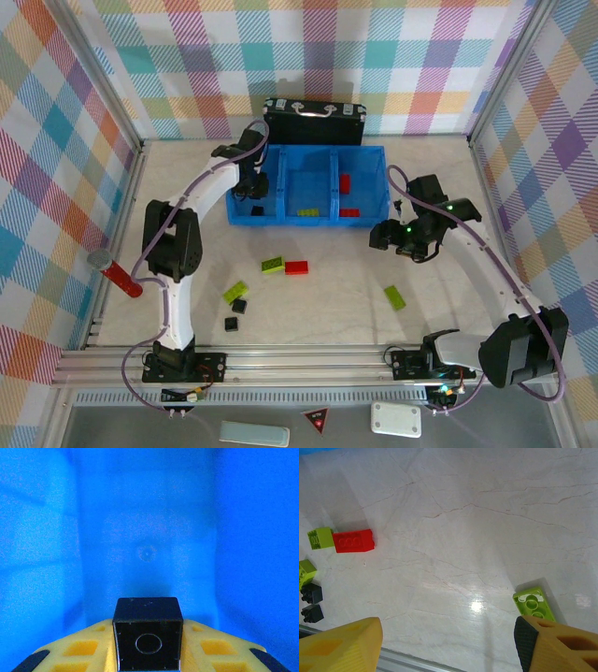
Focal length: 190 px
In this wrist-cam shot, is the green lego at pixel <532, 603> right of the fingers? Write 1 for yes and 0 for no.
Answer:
1
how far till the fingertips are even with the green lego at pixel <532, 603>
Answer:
105 mm more.
